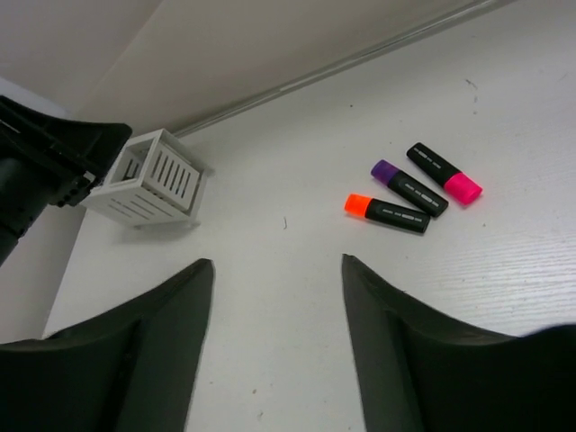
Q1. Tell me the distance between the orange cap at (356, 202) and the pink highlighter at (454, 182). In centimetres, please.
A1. 11.6 cm

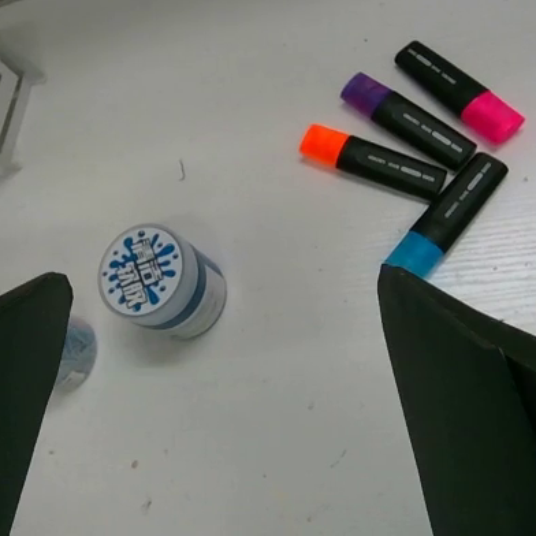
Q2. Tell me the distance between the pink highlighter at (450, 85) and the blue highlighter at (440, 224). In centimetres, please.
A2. 10.6 cm

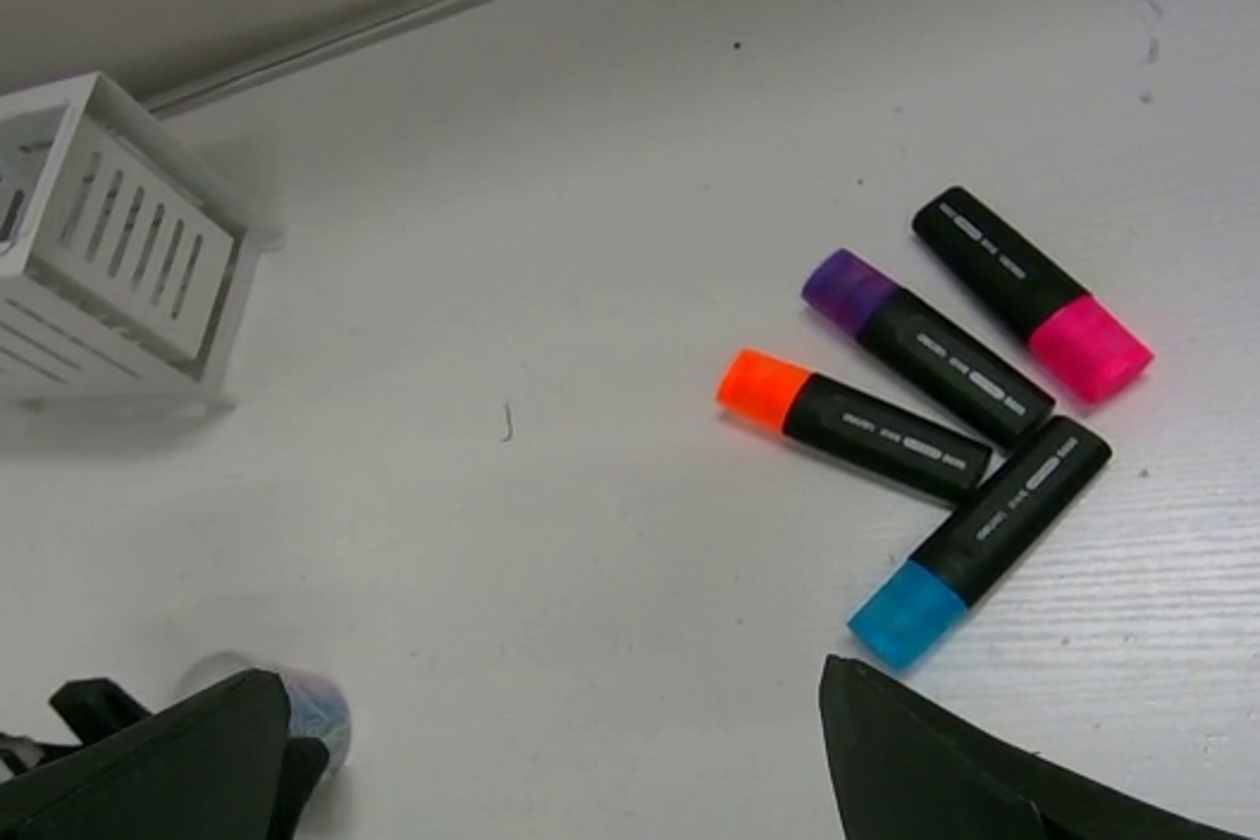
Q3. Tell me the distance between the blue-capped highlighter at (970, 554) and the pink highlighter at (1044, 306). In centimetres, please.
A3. 9.6 cm

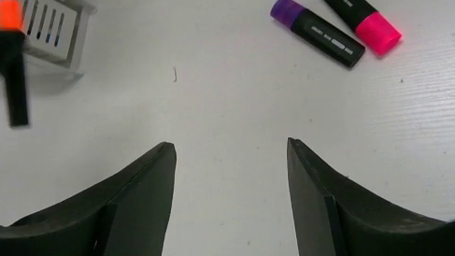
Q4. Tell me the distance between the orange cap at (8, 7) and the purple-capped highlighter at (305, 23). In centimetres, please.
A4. 25.4 cm

